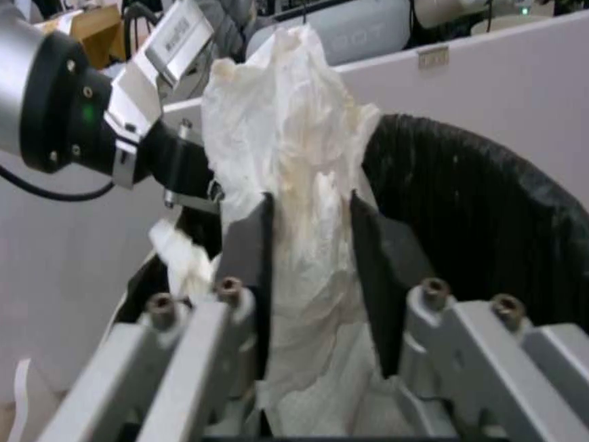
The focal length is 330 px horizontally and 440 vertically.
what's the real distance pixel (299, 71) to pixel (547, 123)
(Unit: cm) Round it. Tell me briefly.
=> ~56 cm
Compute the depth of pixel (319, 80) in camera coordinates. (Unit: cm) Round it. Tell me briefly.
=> 13 cm.
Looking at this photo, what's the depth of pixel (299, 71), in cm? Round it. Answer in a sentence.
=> Pixel (299, 71) sits about 13 cm away.
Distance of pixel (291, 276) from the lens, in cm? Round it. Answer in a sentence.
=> I'd say 13 cm.
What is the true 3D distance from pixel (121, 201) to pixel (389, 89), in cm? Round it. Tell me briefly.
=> Approximately 43 cm.
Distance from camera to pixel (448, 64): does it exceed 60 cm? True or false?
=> False
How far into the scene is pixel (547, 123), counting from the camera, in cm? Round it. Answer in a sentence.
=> It's about 53 cm away.
